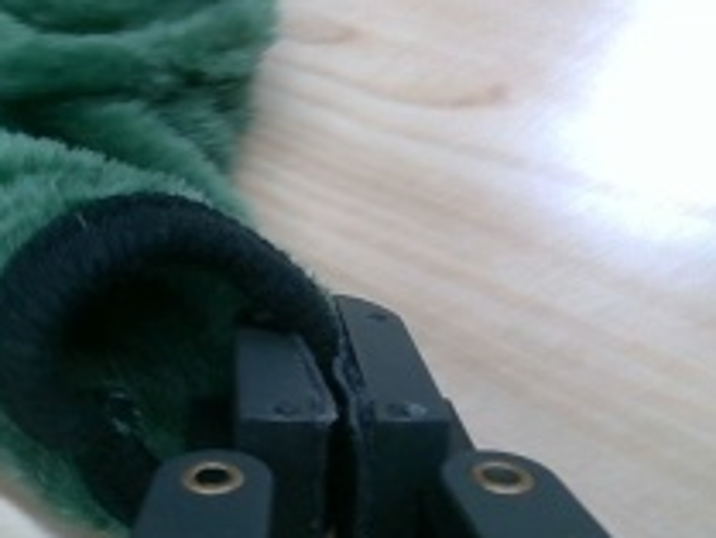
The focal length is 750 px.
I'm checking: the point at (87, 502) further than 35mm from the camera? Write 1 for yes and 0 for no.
1
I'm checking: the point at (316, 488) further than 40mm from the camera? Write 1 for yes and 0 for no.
1
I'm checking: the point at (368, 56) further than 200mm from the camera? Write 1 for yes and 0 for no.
0
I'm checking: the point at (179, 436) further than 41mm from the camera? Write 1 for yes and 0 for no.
1
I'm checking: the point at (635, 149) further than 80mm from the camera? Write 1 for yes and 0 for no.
1
